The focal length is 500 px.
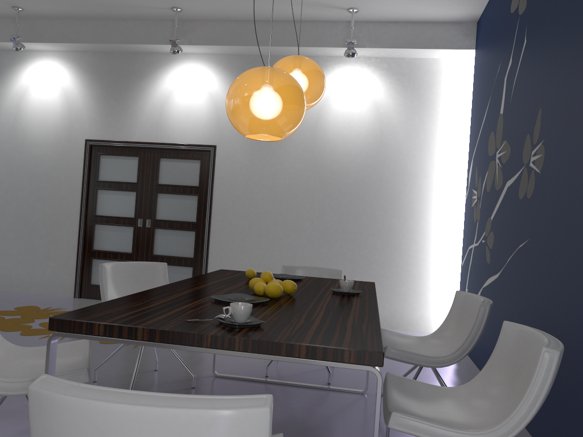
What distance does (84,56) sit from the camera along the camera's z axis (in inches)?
259

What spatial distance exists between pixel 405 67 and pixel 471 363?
3.40 metres

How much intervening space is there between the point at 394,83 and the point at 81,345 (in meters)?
4.74

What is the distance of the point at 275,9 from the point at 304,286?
147 inches

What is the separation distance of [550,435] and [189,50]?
215 inches

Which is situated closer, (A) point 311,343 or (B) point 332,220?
(A) point 311,343

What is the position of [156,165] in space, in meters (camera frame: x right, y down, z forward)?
(-1.72, -0.68, 6.42)

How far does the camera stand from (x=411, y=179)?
5.92 meters

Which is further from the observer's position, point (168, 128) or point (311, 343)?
point (168, 128)

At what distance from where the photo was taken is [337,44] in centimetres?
578

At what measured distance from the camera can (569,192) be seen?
2.67m

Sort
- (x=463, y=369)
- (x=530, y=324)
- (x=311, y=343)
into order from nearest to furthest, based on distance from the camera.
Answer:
(x=311, y=343) → (x=530, y=324) → (x=463, y=369)

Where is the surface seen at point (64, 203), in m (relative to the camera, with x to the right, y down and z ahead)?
(-2.96, -0.19, 6.57)

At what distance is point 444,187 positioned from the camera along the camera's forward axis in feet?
19.2

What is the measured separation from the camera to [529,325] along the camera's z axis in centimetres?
316

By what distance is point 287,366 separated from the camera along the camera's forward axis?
13.4ft

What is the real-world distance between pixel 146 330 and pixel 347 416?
6.05ft

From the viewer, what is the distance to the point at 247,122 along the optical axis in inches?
83.4

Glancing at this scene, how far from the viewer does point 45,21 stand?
20.8ft

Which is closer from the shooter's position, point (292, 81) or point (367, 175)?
point (292, 81)

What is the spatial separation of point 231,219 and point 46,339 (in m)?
2.53

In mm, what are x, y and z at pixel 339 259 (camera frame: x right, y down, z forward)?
(574, 486, 6027)

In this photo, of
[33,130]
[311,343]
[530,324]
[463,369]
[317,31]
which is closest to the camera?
[311,343]
